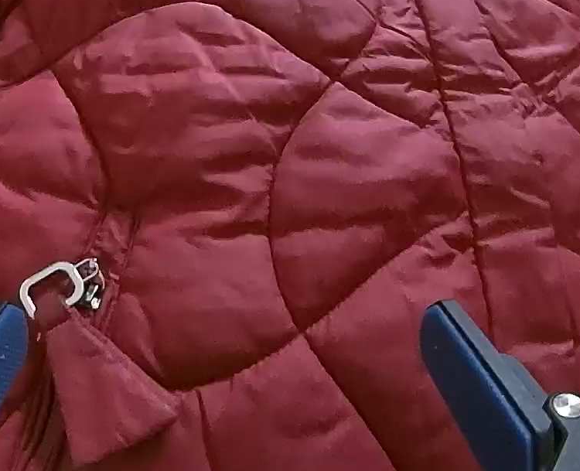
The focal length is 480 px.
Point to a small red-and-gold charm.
small red-and-gold charm not found

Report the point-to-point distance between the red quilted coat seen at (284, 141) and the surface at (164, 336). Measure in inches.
3.4 inches

